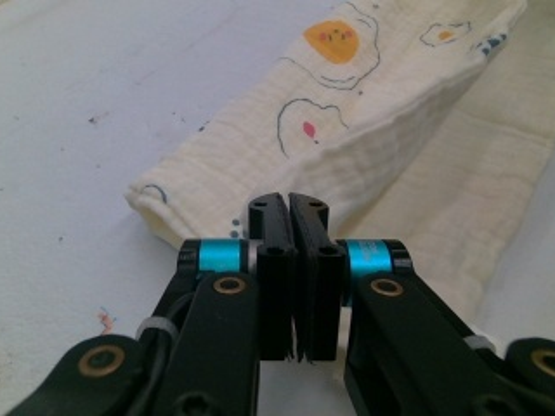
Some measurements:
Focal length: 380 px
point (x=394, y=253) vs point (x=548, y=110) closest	Point (x=394, y=253).
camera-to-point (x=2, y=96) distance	25 centimeters.
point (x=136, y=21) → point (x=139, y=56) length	6 centimeters.
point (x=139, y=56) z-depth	27 centimeters.
